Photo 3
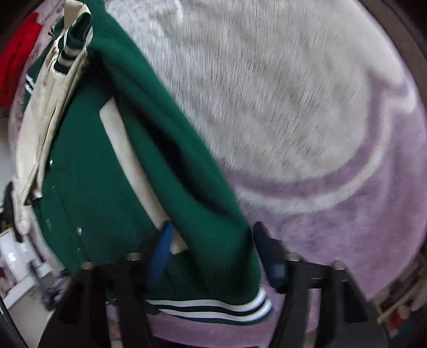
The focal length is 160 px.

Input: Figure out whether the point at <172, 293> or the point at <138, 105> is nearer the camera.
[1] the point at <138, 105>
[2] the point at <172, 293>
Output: [1] the point at <138, 105>
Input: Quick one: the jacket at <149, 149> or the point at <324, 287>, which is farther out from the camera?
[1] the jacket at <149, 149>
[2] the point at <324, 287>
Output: [1] the jacket at <149, 149>
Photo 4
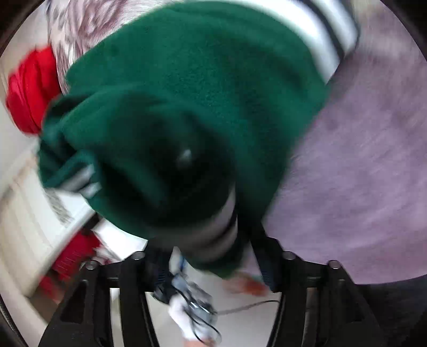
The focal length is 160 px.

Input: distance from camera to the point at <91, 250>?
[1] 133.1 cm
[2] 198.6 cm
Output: [1] 133.1 cm
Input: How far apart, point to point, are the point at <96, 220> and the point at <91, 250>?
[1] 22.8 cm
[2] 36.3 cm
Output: [2] 36.3 cm
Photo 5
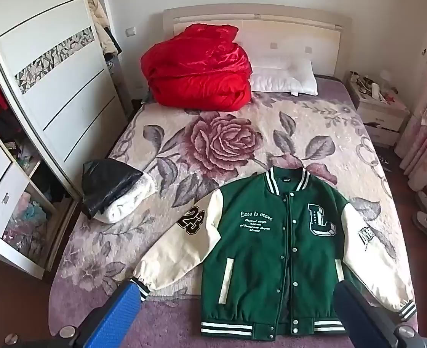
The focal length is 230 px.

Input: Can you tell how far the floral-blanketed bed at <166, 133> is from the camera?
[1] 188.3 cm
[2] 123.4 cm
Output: [2] 123.4 cm
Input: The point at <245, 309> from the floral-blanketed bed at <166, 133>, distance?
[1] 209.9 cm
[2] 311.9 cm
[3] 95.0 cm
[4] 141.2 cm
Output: [3] 95.0 cm
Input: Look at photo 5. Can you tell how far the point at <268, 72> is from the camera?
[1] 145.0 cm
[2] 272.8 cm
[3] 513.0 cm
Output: [1] 145.0 cm
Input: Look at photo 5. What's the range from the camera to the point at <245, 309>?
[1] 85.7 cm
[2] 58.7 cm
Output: [2] 58.7 cm
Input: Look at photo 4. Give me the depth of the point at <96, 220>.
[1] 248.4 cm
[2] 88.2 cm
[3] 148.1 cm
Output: [3] 148.1 cm
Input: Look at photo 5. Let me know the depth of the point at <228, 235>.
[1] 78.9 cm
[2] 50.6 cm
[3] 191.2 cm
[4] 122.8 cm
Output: [1] 78.9 cm
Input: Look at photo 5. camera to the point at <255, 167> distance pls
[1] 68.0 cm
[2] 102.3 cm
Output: [2] 102.3 cm
